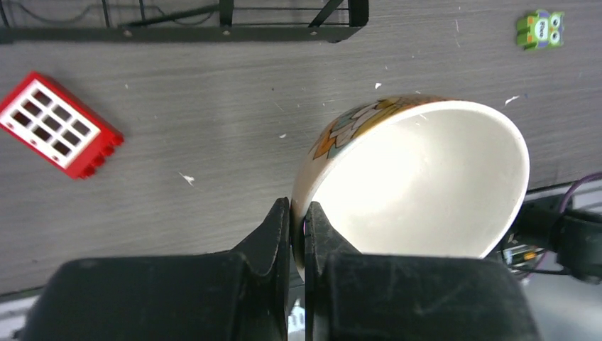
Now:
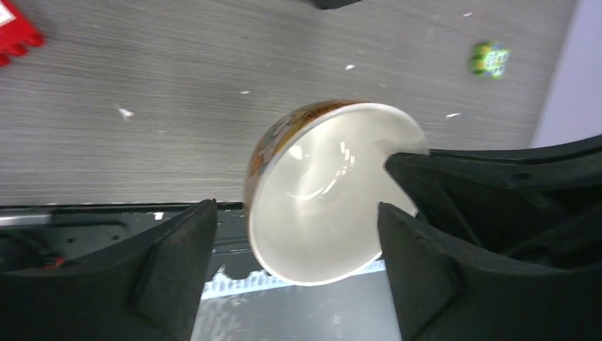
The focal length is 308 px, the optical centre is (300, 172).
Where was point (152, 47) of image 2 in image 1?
[199, 120]
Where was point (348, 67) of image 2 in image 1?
[377, 85]
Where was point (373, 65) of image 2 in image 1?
[403, 76]
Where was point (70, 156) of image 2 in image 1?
[155, 223]
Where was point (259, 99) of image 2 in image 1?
[297, 138]
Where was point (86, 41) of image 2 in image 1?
[151, 130]
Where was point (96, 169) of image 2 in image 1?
[176, 229]
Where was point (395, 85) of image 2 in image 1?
[433, 88]
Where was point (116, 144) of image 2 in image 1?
[187, 206]
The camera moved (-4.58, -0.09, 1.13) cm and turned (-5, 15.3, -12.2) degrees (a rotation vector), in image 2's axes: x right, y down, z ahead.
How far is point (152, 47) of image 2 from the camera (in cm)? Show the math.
Match in image 1: (199, 120)
Lens distortion: small
Without the rotation = (199, 120) rotated by (5, -15.3, 12.2) degrees = (113, 50)
Parallax in x = 113 - 152 = -39 px
Pixels from centre = 113 - 300 = -187 px
Depth = (focal length * move right - pixels from centre * move ahead) / parallax = (308 * (-4.58) - (-187) * 1.13) / (-39) = (-1410.64 - (-211.31)) / (-39) = -1199.33 / (-39) = 30.8 cm
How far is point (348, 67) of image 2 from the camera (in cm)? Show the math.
Match in image 1: (377, 85)
Lens distortion: small
Without the rotation = (377, 85) rotated by (5, -15.3, 12.2) degrees = (314, 69)
Parallax in x = 314 - 348 = -34 px
Pixels from centre = 314 - 300 = 14 px
Depth = (focal length * move right - pixels from centre * move ahead) / parallax = (308 * (-4.58) - 14 * 1.13) / (-34) = (-1410.64 - 15.82) / (-34) = -1426.46 / (-34) = 42.0 cm
